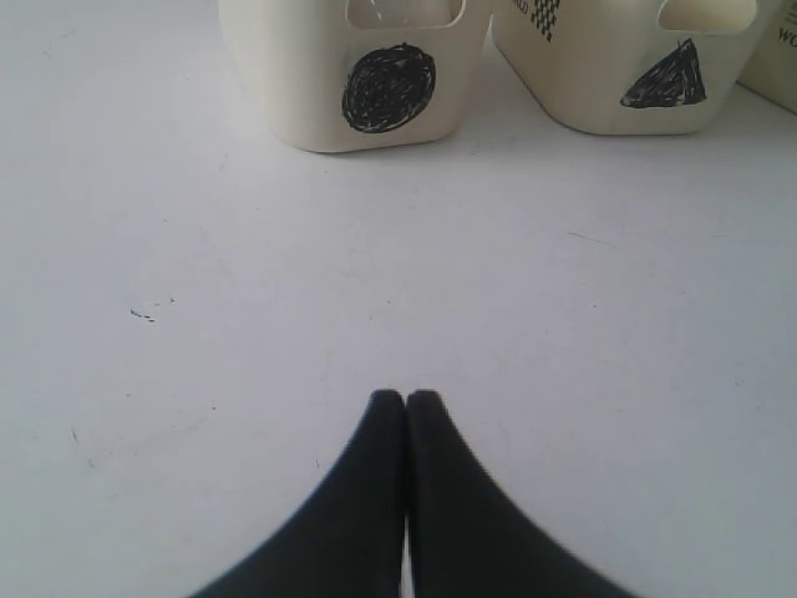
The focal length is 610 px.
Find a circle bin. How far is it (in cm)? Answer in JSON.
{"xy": [355, 75], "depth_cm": 44.0}
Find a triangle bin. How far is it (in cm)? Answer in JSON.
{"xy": [648, 70], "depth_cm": 51.2}
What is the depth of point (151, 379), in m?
0.300
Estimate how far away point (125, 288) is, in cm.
34.6
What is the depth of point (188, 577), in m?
0.231
